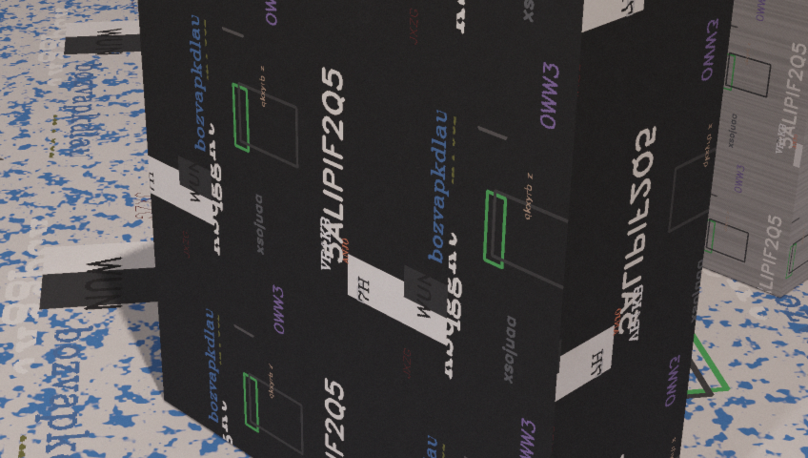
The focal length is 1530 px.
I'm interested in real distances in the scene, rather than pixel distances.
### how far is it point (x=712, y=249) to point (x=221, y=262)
That's roughly 23.1 centimeters.

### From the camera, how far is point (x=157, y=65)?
The camera is 47.2 centimeters from point (x=157, y=65).

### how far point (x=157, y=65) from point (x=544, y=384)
Roughly 16.4 centimeters in a straight line.

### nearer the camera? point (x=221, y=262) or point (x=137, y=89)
Point (x=221, y=262), by the look of it.

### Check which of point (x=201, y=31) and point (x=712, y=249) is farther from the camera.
Point (x=712, y=249) lies farther out.

